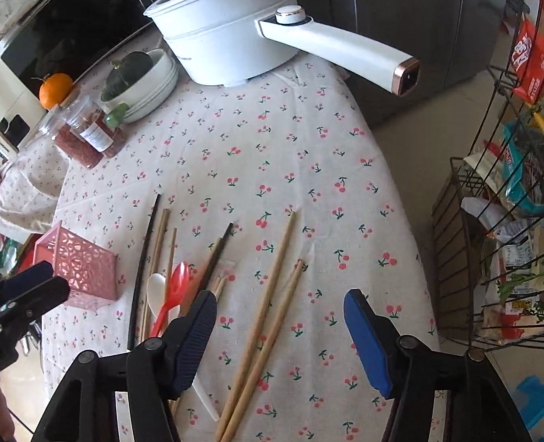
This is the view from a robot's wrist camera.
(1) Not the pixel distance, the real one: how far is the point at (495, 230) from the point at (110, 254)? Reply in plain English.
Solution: Best guess: 47.3 cm.
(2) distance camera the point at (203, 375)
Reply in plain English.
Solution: 19.8 cm from the camera.
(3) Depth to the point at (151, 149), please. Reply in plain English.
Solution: I'd say 34.7 cm.
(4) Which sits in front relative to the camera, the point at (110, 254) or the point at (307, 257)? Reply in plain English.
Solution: Going with the point at (307, 257).
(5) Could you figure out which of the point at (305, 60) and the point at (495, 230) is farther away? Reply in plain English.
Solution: The point at (305, 60), I'd say.
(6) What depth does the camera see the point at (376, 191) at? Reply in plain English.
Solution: Depth: 22.8 cm.
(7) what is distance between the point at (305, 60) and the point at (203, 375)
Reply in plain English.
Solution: My estimate is 45.1 cm.
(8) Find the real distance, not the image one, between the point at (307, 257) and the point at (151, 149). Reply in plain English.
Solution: Roughly 29.4 cm.
